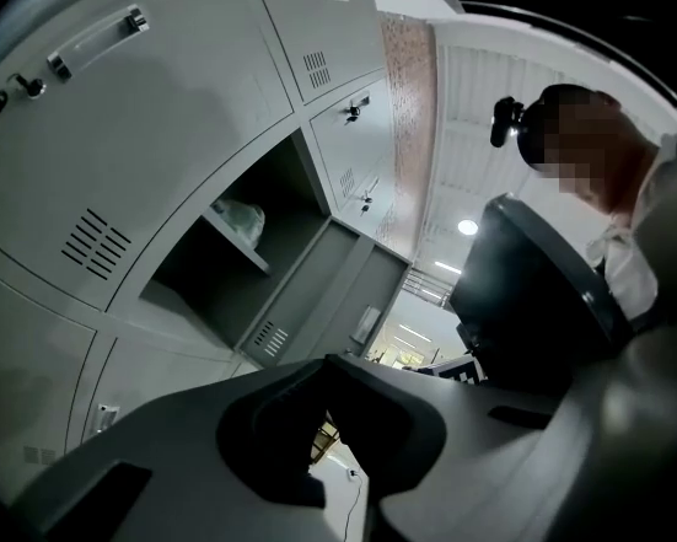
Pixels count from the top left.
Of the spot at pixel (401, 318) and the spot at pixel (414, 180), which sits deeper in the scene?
spot at pixel (401, 318)
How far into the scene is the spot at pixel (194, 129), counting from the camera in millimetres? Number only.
157
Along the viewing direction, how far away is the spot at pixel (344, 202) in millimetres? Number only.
528
